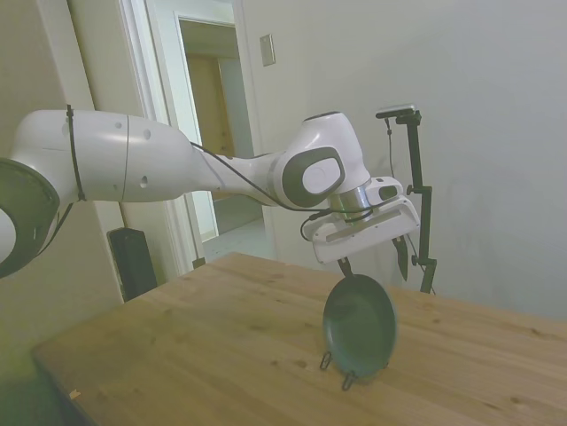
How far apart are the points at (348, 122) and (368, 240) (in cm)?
21.1
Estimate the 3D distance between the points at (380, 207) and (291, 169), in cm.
18.6
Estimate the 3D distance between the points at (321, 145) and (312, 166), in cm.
4.7
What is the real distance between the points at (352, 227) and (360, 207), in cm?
5.5
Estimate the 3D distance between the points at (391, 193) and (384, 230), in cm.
7.2
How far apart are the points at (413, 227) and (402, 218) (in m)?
0.027
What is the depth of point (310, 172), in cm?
51.8
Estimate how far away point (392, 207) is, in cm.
61.2
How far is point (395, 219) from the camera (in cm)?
61.9
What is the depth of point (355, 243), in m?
0.633
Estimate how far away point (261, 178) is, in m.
0.580
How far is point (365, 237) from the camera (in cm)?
62.9
